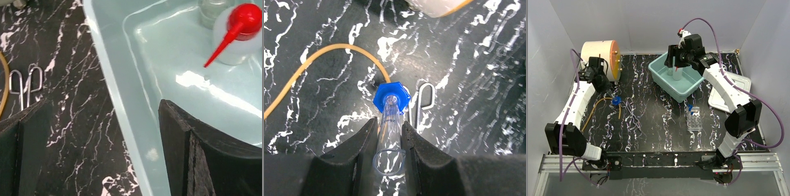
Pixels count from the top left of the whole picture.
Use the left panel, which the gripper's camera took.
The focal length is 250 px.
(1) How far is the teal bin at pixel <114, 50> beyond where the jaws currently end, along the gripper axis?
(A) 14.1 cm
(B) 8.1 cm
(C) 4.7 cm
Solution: A
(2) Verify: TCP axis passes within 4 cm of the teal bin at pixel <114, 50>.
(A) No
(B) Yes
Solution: A
